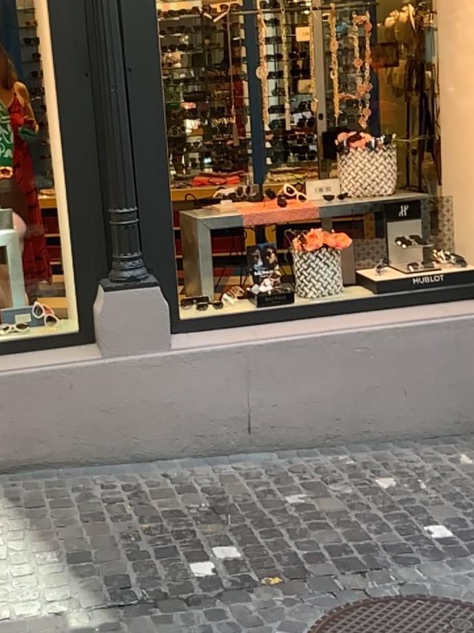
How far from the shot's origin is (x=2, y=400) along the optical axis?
15.2 ft

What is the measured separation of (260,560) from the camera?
3915 mm

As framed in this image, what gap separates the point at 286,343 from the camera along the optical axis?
4.88m

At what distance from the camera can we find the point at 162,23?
487 centimetres

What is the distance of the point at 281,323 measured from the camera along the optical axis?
16.3ft

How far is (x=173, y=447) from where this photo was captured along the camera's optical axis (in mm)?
4897

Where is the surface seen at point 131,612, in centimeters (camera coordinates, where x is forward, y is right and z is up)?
(354, -34, -94)

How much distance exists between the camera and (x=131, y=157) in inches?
185

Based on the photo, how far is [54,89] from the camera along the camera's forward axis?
4.57 meters

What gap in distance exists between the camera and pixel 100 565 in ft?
12.7
